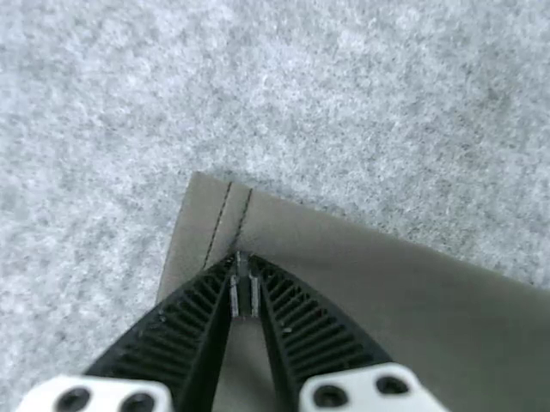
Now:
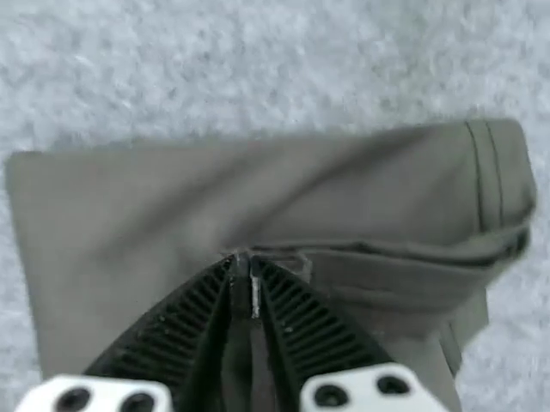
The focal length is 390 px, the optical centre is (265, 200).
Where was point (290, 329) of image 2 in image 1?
on the gripper
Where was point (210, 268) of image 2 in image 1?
on the gripper
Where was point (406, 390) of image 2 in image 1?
on the gripper
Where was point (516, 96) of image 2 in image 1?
out of view
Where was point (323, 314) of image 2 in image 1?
on the gripper
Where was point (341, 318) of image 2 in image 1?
on the gripper
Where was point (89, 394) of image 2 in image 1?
on the gripper
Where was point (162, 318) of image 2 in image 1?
on the gripper
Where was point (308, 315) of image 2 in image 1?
on the gripper
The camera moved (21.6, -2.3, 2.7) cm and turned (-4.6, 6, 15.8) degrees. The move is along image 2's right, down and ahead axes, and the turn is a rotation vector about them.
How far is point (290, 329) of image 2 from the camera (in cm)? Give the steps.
In image 1: it moves with the camera, so can't triangulate
Depth ≈ 9.0 cm
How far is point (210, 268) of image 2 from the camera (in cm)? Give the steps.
In image 1: it moves with the camera, so can't triangulate
Depth ≈ 11.3 cm
